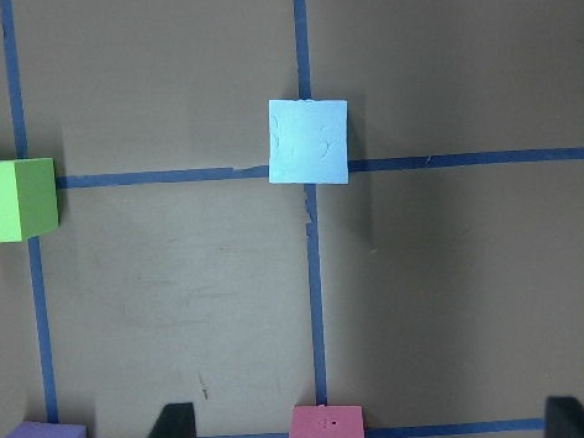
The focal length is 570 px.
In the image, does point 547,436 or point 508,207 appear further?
point 508,207

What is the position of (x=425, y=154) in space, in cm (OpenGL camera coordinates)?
(11.2, 5.4, -47.3)

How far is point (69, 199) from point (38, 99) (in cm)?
8.6

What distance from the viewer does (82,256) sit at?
1.649 feet

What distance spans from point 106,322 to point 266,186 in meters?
0.184

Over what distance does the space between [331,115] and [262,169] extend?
9.3cm

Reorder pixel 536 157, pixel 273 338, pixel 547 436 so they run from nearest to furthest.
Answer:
pixel 547 436, pixel 536 157, pixel 273 338

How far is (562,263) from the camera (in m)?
0.478

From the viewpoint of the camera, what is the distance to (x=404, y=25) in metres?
0.459

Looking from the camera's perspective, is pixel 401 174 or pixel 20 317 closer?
pixel 401 174

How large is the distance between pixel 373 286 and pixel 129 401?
0.785ft

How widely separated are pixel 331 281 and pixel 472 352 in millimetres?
138

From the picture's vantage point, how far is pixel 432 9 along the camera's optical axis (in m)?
0.456

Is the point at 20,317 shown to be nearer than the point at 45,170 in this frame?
No

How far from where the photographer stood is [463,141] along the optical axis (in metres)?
0.469

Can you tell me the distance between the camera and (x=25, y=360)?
51.9 centimetres

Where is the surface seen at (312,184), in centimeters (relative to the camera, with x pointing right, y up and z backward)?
(1.8, 2.9, -48.2)

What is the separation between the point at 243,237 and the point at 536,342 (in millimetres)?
269

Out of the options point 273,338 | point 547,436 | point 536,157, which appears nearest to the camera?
point 547,436

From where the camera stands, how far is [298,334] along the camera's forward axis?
0.501 meters

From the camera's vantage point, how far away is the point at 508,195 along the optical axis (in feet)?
1.553

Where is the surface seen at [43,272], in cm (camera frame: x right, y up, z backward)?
(-21.4, -4.6, -50.7)

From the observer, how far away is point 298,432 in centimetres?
46.5
